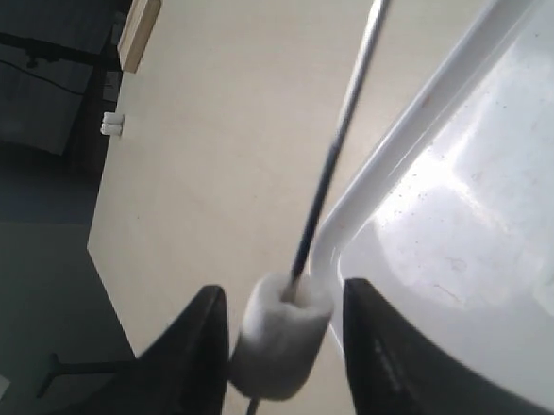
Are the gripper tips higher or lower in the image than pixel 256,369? higher
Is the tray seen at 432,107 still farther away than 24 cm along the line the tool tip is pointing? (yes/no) no
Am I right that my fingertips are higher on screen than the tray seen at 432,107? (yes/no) no
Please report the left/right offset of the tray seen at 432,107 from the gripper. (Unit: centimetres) 7.3 to the right
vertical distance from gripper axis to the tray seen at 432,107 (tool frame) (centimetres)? 3.3 up
